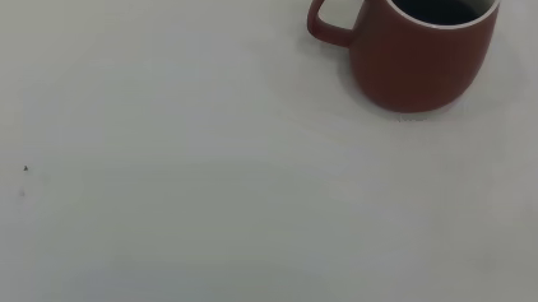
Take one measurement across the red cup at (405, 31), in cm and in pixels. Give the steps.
True size ≈ 13.8 cm
Edges: (309, 31), (492, 31)
Size in the image = 492 - 309 = 183 px
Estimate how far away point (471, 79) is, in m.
0.557
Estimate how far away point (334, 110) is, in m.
0.574
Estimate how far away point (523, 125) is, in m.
0.566
